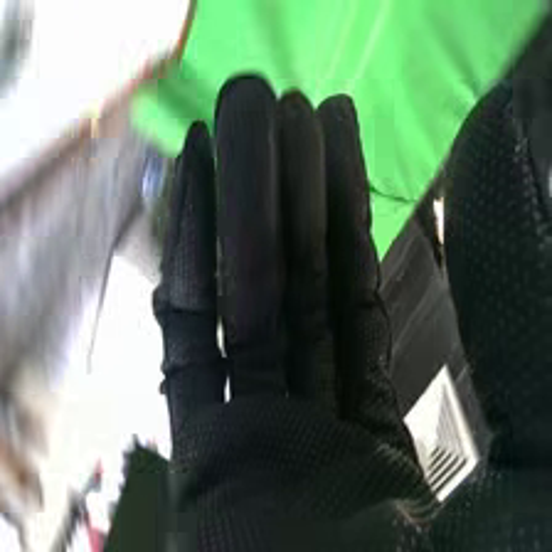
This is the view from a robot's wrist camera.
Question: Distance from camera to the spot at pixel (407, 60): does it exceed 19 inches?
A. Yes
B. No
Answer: A.

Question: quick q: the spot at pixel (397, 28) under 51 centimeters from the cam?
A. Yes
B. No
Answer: B.

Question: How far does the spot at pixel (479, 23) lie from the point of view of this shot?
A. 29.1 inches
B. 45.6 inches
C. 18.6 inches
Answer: B.

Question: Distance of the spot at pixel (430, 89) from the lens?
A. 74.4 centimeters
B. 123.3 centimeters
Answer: B.

